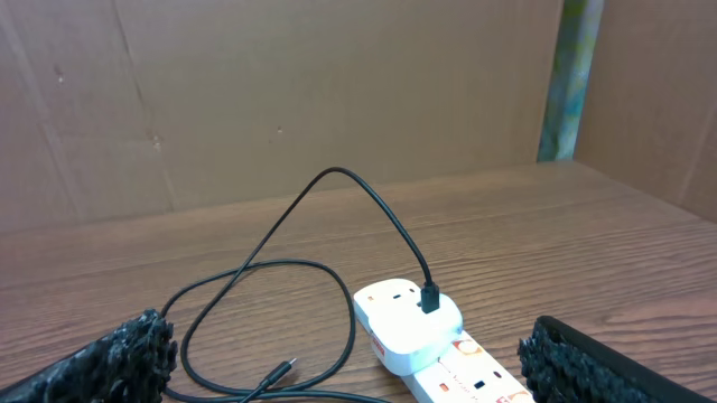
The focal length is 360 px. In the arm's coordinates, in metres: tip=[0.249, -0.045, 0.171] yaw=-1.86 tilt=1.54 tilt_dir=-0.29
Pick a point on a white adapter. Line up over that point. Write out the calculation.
White adapter: at (411, 335)
Where the gripper would land: below the image
Error right in the image ≈ 0.032 m
Error up in the image ≈ 0.124 m
Image right, in the arm's axes = (cos(yaw), sin(yaw)) = (cos(-1.86), sin(-1.86)) = (-0.285, -0.958)
Image up, in the arm's axes = (-sin(yaw), cos(yaw)) = (0.958, -0.285)
Move = error right × image right + error up × image up = 0.032 × (-0.285, -0.958) + 0.124 × (0.958, -0.285) = (0.110, -0.066) m
Target = tip + move = (0.249, -0.045) + (0.110, -0.066) = (0.359, -0.111) m
Length of the move = √(0.110² + (-0.066)²) = 0.128 m
Already lined up (within 0.02 m)? 0.128 ≥ 0.02, so no
